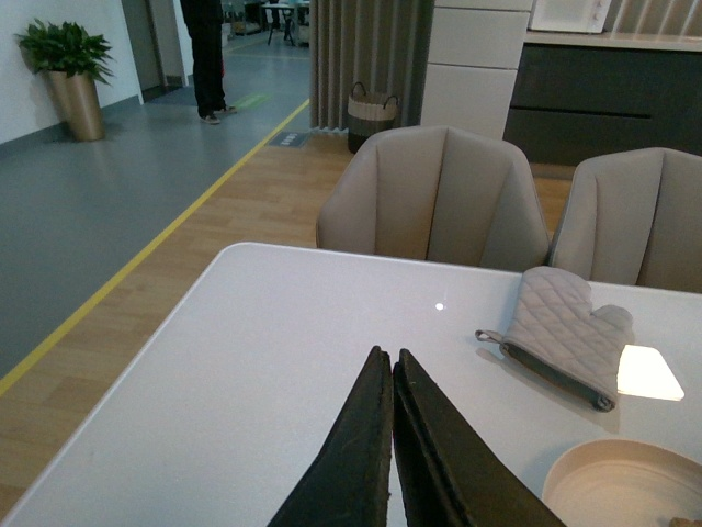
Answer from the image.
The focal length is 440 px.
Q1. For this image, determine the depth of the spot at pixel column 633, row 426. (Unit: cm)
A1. 49.7

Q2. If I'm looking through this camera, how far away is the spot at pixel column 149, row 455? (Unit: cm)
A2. 45.8

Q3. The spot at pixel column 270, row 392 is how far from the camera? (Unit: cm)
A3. 53.2

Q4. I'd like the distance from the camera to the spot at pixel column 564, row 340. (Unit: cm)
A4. 57.4

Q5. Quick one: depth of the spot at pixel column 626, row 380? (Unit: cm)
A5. 55.8

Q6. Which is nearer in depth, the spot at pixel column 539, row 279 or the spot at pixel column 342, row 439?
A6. spot at pixel column 342, row 439

